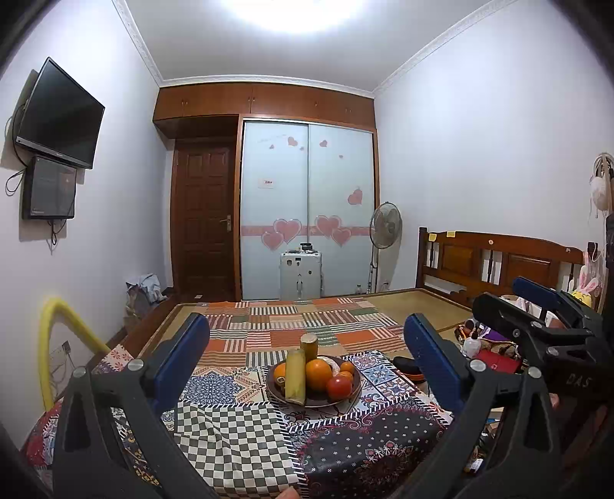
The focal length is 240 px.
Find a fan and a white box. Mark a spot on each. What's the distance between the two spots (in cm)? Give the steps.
Fan: at (385, 227), depth ≈ 202.4 cm
White box: at (301, 275), depth ≈ 204.3 cm
Offset across the image ≈ 85.8 cm
Depth offset = 204.3 − 202.4 = 1.9 cm
Total distance = √(offset across the image² + depth offset²) = √(85.8² + 1.9²) = 85.8 cm
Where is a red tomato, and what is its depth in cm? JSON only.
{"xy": [339, 388], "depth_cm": 36.0}
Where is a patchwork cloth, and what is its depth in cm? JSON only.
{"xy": [230, 433], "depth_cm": 28.3}
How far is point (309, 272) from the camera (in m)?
2.045
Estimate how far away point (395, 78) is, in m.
1.904
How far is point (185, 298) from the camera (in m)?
2.597
